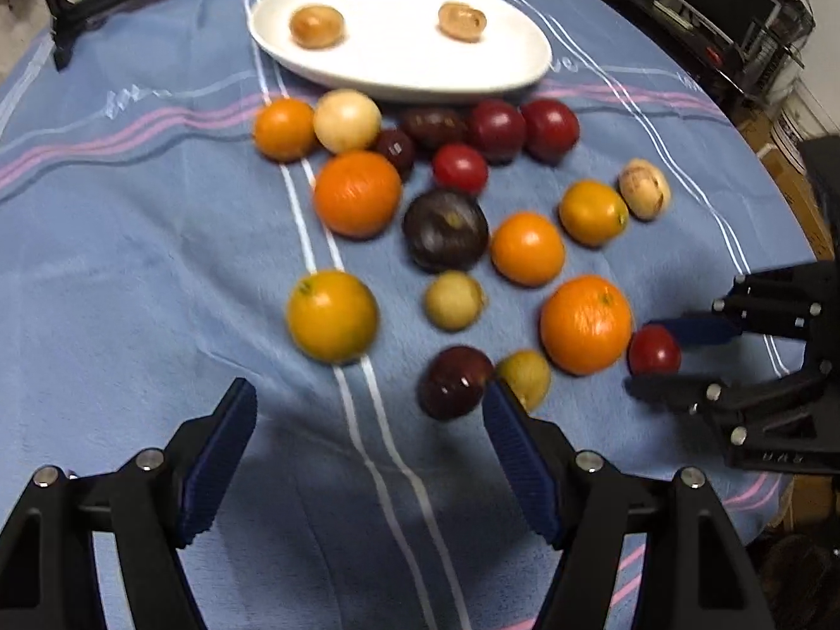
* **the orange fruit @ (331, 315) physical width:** 36 millimeters.
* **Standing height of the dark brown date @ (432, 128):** 26 millimeters.
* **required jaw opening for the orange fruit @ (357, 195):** 41 millimeters.
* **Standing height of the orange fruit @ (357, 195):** 26 millimeters.
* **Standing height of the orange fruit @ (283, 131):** 26 millimeters.
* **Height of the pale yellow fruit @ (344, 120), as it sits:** 34 millimeters.
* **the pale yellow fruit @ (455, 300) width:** 27 millimeters.
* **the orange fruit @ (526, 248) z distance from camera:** 171 millimeters.
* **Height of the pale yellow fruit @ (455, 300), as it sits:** 19 millimeters.
